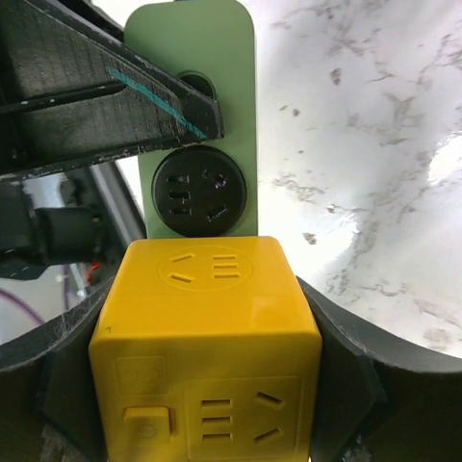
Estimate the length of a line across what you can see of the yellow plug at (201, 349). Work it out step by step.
Actual size ≈ 5.5 cm
Edges: (89, 349), (320, 349)
Apparent size = 320 − 89 = 231 px
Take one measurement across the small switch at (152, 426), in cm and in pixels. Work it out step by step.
Actual size ≈ 1.1 cm
Edges: (124, 426), (169, 426)
Apparent size = 169 − 124 = 45 px
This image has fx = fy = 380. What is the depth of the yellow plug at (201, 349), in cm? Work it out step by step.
Distance = focal length × actual size / apparent size = 380 × 5.5 / 231 = 9.0 cm
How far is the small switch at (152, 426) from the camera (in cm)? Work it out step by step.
Distance = focal length × actual size / apparent size = 380 × 1.1 / 45 = 9.3 cm
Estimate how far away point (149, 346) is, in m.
0.088
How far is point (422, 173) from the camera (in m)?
0.205
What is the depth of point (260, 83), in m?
0.276
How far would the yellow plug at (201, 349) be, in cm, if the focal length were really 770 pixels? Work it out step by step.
Distance = focal length × actual size / apparent size = 770 × 5.5 / 231 = 18.3 cm
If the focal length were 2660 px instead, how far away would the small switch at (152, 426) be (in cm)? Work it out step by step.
Distance = focal length × actual size / apparent size = 2660 × 1.1 / 45 = 65.0 cm
